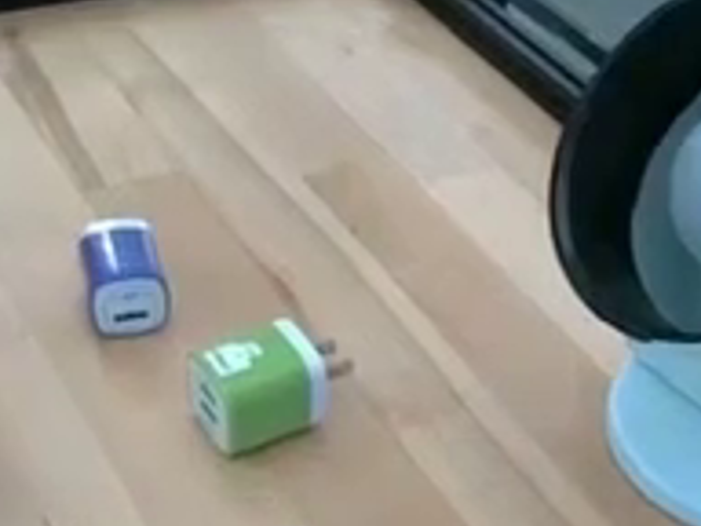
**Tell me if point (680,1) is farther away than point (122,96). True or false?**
False

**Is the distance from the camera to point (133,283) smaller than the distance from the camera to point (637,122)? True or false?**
False

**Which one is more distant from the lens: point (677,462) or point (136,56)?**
Point (136,56)

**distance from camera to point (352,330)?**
479 millimeters

